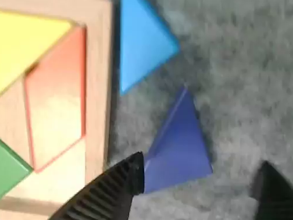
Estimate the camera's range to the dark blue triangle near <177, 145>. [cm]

12.6cm

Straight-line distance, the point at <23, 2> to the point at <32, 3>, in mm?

3mm

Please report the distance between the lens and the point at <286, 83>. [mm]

117mm

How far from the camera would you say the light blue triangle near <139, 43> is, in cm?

10.9cm

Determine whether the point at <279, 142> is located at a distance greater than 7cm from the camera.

yes

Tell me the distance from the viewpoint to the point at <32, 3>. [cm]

10.7cm

